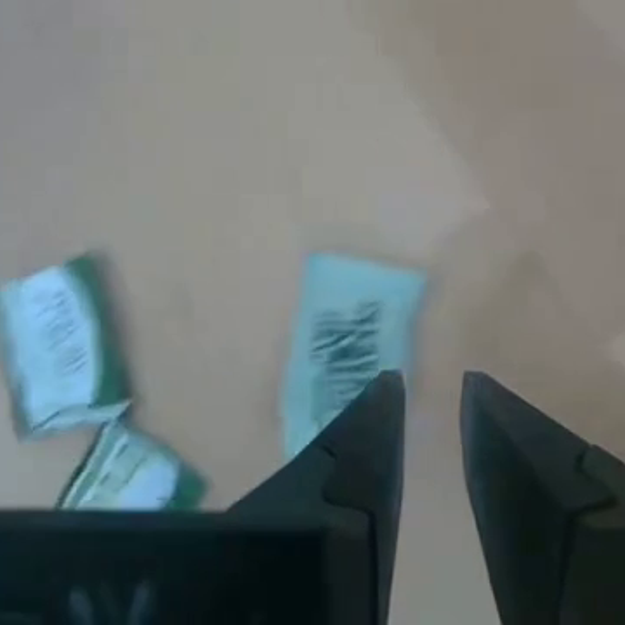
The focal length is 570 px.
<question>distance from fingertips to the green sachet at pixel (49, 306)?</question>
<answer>13.3 centimeters.</answer>
